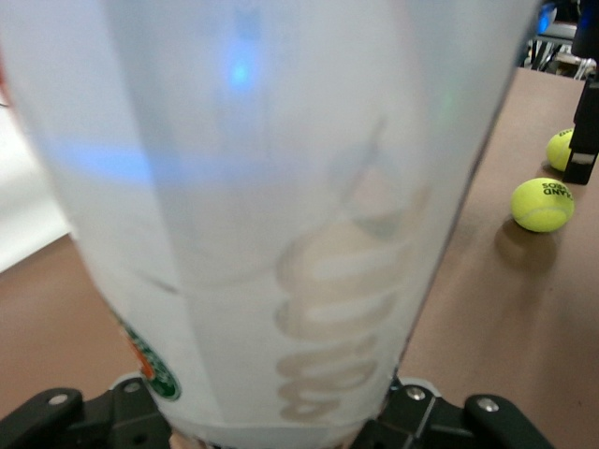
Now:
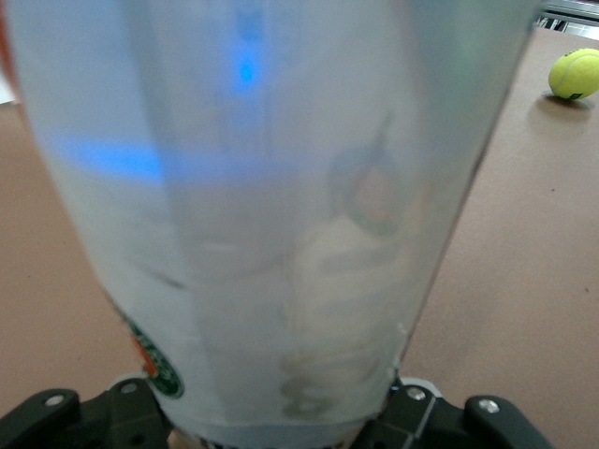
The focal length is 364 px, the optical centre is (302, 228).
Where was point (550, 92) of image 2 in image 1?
[548, 161]
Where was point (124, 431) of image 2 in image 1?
on the gripper
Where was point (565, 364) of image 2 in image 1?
out of view
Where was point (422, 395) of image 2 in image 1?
on the gripper
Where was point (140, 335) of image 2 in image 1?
on the gripper
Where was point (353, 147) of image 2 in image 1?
moved
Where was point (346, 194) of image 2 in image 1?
moved
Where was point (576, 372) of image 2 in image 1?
out of view
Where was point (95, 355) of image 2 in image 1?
out of view
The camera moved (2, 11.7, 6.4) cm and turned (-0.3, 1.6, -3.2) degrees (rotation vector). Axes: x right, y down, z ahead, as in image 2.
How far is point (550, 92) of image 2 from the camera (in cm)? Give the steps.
Match in image 1: (548, 161)
Lens distortion: small
Without the rotation = (548, 161) rotated by (0.3, -1.6, 3.2) degrees = (537, 174)
Parallax in y = 174 - 92 = 82 px
Pixels from centre = 174 - 228 = -54 px
Depth = (focal length * move down - pixels from centre * move ahead) / parallax = (364 * 11.7 - (-54) * 6.4) / 82 = (4258.8 - (-345.6)) / 82 = 4604.4 / 82 = 56.2 cm
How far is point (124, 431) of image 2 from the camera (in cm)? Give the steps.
Match in image 1: it moves with the camera, so can't triangulate
Depth ≈ 8.9 cm
